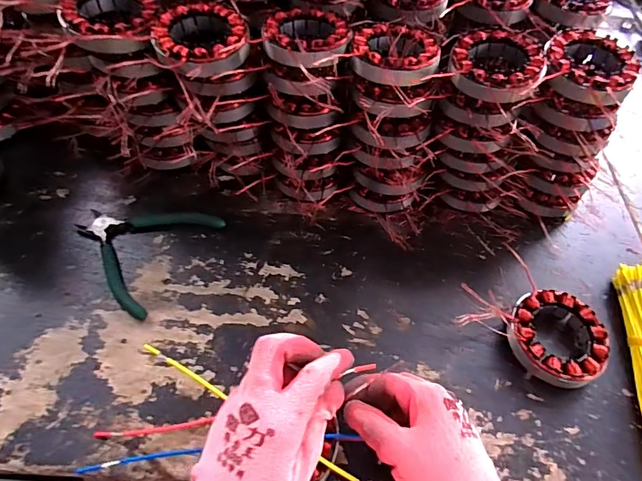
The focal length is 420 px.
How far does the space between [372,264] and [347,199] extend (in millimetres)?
95

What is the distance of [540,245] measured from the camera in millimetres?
467

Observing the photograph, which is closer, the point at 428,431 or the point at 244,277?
the point at 428,431

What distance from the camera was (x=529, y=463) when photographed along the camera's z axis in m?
0.348

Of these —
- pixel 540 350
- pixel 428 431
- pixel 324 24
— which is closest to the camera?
pixel 428 431

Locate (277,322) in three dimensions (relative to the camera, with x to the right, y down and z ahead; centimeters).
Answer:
(-4.0, 7.8, 42.3)

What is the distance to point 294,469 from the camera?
0.275 metres

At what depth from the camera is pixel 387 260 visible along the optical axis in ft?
1.512

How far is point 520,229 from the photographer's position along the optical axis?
0.478 metres

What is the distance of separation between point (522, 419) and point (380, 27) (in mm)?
395

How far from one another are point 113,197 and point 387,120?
0.333 m

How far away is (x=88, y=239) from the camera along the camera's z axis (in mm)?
469

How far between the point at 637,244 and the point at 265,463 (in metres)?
0.467

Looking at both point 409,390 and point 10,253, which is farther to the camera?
point 10,253

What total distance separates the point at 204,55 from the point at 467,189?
0.309m

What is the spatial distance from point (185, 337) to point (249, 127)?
22.5 centimetres

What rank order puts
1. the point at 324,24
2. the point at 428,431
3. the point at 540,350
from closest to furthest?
the point at 428,431 < the point at 540,350 < the point at 324,24

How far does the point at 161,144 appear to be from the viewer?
49.8 centimetres

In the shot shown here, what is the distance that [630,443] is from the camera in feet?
1.163

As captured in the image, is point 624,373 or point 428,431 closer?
point 428,431

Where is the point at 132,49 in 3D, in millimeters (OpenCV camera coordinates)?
(-181, -186, 403)

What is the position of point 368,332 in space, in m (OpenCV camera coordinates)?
(0.048, 0.088, 0.414)

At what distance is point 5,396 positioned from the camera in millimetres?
385
